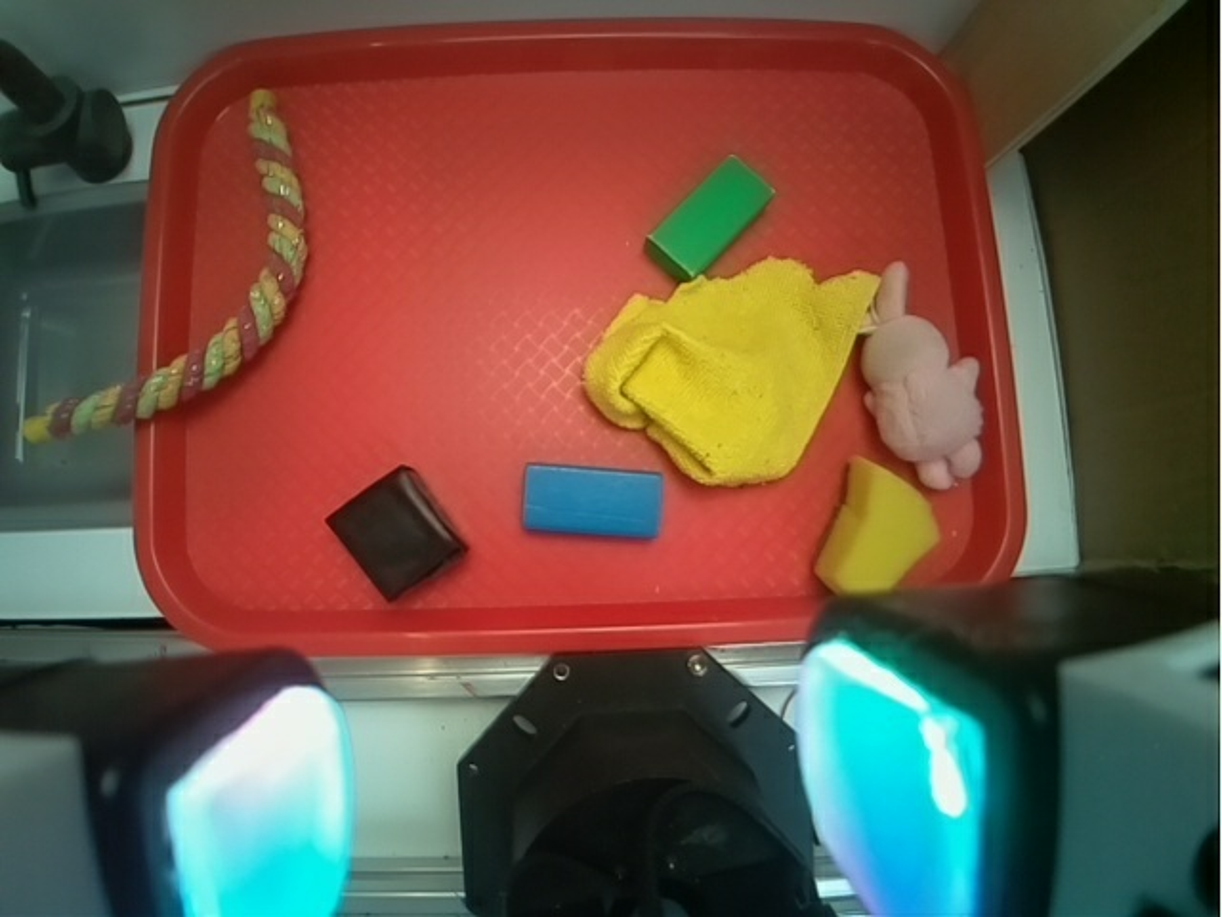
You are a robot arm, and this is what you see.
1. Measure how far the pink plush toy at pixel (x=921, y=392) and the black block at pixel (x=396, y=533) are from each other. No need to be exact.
25 cm
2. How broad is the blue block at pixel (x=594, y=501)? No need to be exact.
3 cm
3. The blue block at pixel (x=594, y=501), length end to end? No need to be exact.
6 cm
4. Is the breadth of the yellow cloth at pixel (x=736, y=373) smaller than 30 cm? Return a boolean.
true
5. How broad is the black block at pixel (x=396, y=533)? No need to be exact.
4 cm
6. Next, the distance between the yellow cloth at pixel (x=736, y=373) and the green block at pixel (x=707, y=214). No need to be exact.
8 cm
